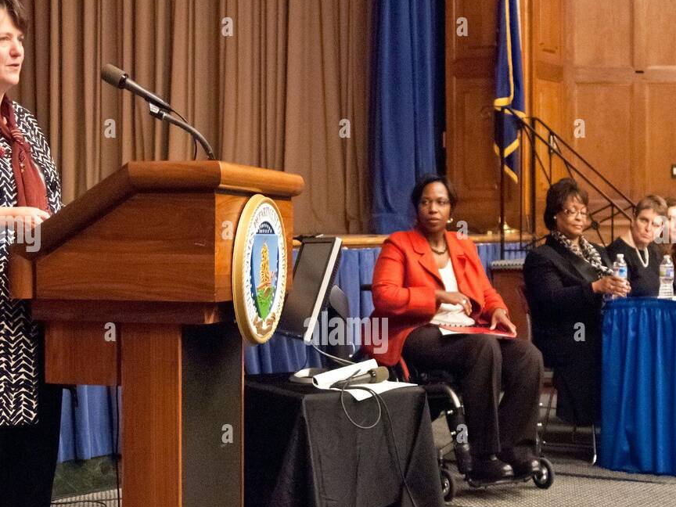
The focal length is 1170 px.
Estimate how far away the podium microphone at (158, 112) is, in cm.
232.8
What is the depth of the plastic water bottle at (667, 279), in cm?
489.1
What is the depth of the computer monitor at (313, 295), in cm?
369.5
